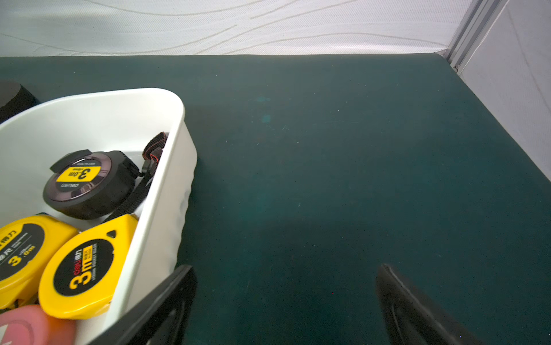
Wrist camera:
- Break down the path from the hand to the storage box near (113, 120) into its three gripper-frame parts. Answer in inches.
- 7.7 inches left, 1.4 inches up and 6.3 inches forward
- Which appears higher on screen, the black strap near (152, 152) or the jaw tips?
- the black strap near (152, 152)
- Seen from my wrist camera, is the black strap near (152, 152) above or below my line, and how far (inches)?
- 0.4 inches up
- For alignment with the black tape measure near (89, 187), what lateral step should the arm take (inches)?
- 6.4 inches left
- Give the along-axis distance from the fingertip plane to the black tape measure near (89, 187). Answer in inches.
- around 3.0 inches
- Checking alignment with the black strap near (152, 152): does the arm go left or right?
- left
